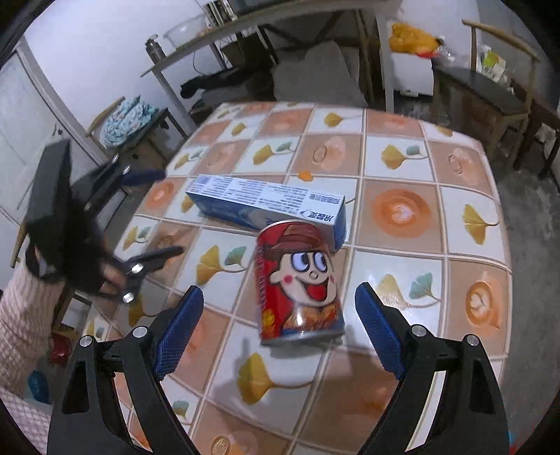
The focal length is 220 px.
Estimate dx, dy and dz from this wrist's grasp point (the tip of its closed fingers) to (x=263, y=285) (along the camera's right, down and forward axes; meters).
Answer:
(-0.011, 0.004, 0.026)

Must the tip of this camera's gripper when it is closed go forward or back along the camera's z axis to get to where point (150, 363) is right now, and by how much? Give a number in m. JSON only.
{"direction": "back", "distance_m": 0.070}

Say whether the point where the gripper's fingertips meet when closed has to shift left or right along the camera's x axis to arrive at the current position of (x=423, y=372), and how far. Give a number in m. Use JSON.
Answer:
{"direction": "right", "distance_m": 0.048}

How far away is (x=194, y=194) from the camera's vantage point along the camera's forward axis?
0.27 meters

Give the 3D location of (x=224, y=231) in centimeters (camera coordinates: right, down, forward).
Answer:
(-6.9, 0.1, 27.7)

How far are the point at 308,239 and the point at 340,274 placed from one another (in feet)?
0.20

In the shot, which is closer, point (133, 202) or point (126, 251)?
point (126, 251)

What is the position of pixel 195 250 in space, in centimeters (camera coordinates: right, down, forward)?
(-11.1, 2.7, 27.7)

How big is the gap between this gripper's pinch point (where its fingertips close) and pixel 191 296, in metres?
0.05

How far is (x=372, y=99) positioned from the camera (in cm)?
114.1

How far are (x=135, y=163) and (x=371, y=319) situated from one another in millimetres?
1471

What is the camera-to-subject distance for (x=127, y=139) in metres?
1.03

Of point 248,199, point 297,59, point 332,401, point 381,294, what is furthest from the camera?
point 297,59

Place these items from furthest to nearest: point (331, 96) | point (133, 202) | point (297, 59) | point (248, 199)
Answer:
point (133, 202) → point (331, 96) → point (297, 59) → point (248, 199)

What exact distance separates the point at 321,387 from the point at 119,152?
1.50m

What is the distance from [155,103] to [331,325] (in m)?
1.72

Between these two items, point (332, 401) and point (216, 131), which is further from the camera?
point (216, 131)

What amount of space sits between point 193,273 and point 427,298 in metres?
0.26

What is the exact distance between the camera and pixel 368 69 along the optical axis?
3.178 feet

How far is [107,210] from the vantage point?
1.37 metres

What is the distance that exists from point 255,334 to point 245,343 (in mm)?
15

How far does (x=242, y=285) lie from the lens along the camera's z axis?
22.8 cm

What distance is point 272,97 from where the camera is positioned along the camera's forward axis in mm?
1056

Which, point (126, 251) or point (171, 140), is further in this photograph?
point (171, 140)

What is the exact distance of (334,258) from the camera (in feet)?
0.69

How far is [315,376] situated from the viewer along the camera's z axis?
0.507 ft

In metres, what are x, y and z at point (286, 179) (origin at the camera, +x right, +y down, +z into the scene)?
(0.013, -0.070, 0.293)
